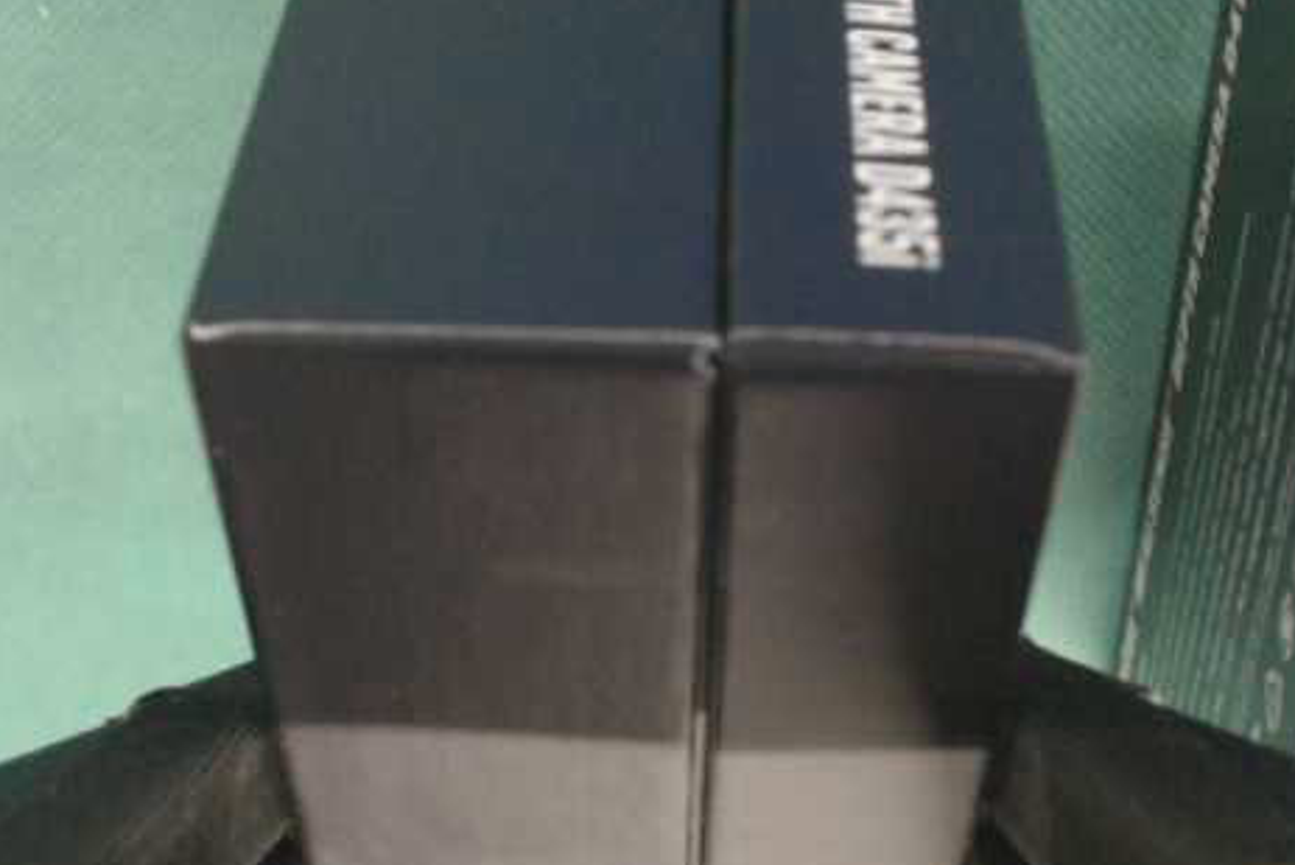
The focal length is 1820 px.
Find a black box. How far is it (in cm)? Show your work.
Location: (636, 597)
Opposite edges: (239, 569), (1033, 569)
Apparent size = 1033 − 239 = 794 px
Actual size ≈ 4.6 cm
Distance from the camera = focal length × actual size / apparent size = 1820 × 4.6 / 794 = 10.5 cm
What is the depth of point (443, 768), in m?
0.118
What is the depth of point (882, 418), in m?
0.096
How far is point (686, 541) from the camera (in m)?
0.103
